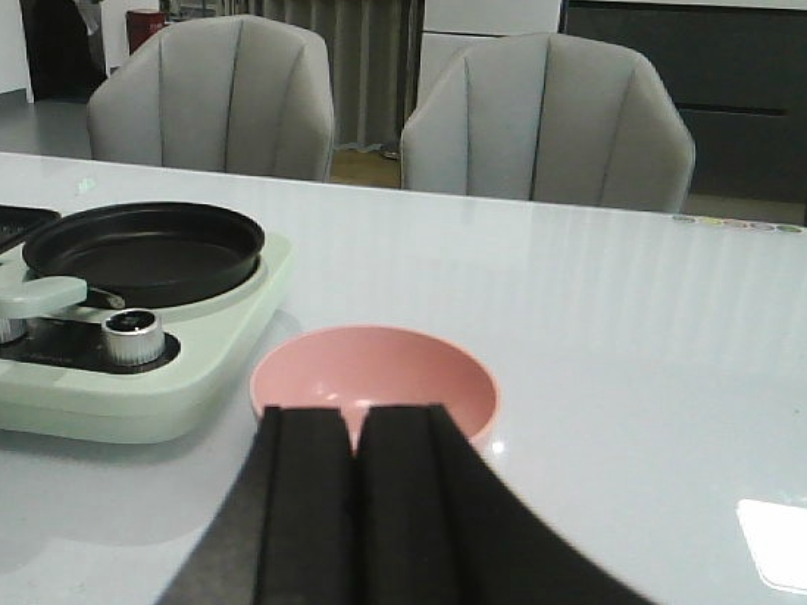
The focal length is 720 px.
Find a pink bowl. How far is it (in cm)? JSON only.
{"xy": [375, 378], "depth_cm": 43.6}
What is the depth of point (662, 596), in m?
0.332
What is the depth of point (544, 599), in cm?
6.8
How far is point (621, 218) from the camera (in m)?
0.828
